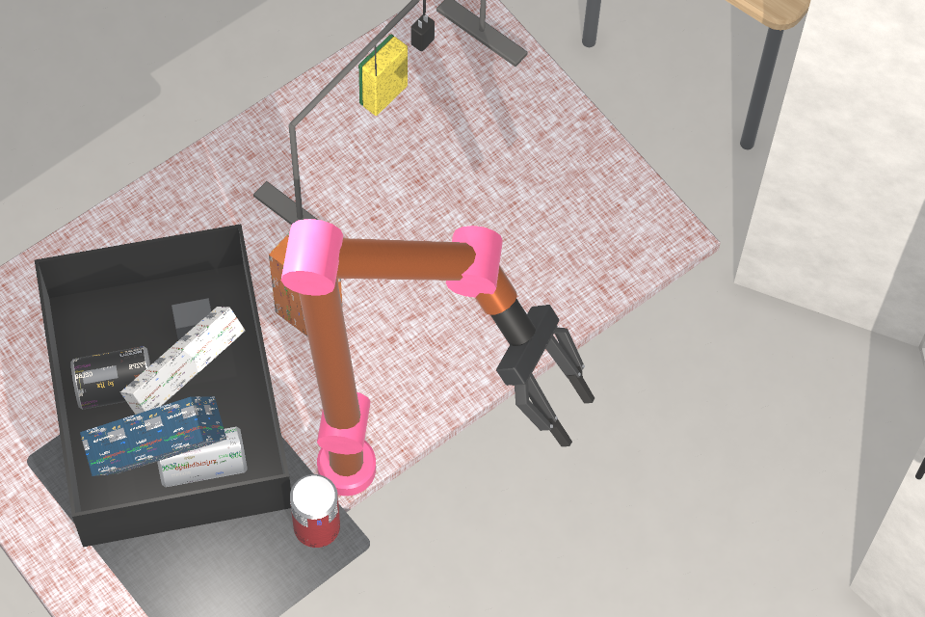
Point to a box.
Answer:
(183, 361)

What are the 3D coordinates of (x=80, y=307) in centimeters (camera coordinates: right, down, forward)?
(-56.3, -0.2, 353.6)

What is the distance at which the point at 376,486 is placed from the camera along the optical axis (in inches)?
135.23

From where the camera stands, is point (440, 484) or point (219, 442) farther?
point (440, 484)

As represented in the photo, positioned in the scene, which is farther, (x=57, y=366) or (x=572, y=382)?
(x=57, y=366)

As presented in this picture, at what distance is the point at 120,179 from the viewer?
461.0cm

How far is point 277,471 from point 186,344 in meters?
0.22

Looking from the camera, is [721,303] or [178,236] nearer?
[178,236]

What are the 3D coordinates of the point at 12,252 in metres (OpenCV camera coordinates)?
(-0.852, -0.107, 4.538)

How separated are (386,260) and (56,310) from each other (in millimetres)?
819

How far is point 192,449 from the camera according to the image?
333.9cm

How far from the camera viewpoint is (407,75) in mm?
3594

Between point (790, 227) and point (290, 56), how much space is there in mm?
1091

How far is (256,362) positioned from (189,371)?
12.7 cm

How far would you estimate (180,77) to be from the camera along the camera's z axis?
4.71 m

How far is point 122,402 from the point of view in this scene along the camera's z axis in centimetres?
347.1

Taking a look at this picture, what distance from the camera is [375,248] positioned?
2.88 m

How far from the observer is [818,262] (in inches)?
171.24
